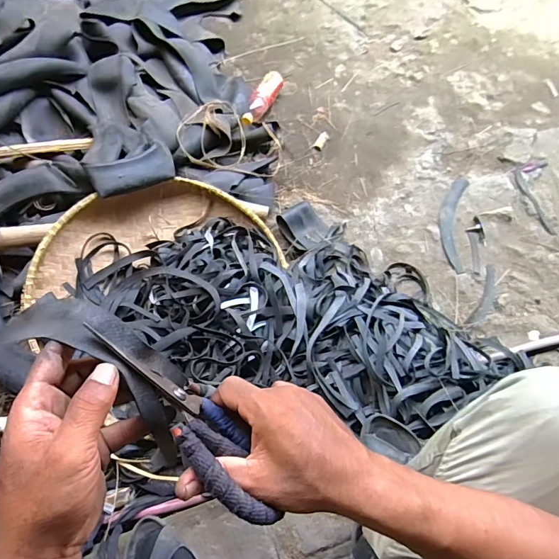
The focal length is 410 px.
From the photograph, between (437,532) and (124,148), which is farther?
(124,148)

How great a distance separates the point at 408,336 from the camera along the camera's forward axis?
847 millimetres

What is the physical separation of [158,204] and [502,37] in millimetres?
1091

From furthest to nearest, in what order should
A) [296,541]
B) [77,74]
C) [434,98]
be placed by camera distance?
[434,98] → [77,74] → [296,541]

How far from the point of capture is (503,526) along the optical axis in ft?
0.952

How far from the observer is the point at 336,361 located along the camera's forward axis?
81.8 cm

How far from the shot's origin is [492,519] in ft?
0.960

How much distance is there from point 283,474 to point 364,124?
3.614ft

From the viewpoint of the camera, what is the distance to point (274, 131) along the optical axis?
44.08 inches

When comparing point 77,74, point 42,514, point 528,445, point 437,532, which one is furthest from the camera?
point 77,74

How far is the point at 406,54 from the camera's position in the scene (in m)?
1.318

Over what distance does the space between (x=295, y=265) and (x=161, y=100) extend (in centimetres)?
56.0

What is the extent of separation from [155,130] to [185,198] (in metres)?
0.192

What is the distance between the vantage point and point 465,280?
1007 mm

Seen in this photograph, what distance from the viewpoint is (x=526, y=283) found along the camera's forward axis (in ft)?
3.351

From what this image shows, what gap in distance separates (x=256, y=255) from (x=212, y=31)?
82.2 cm

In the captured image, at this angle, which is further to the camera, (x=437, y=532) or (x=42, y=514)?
(x=437, y=532)

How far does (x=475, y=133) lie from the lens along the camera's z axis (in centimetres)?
120.3

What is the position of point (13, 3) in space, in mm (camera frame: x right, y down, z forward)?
(-690, -698, 1045)

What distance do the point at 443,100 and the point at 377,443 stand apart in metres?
0.969

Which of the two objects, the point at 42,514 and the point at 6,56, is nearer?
the point at 42,514

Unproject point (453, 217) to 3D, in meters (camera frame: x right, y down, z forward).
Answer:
(0.400, -0.137, 1.085)

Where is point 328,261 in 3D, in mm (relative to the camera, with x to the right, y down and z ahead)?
(103, -33, 996)
